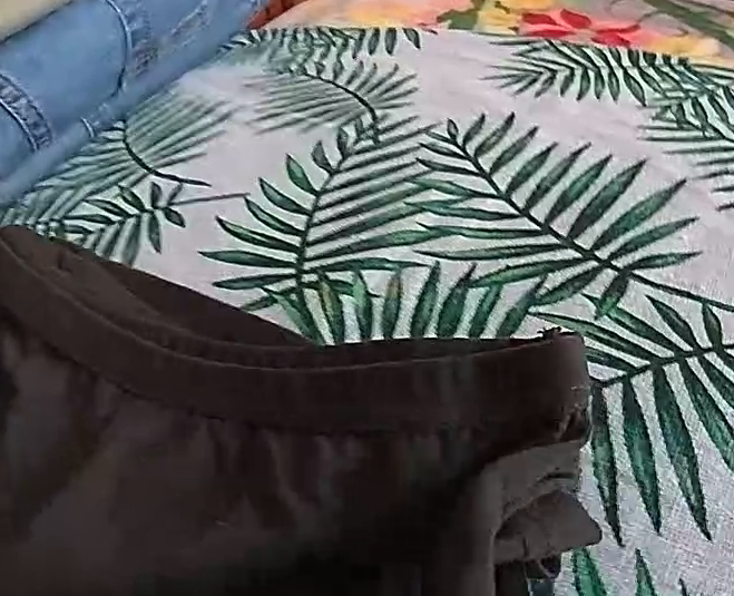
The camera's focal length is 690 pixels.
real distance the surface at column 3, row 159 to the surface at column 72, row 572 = 0.21 m.
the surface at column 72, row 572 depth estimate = 0.15 m.
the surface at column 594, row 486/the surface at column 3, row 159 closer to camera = The surface at column 594, row 486.
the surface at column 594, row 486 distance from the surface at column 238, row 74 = 0.30 m.
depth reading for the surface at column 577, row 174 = 0.26 m.
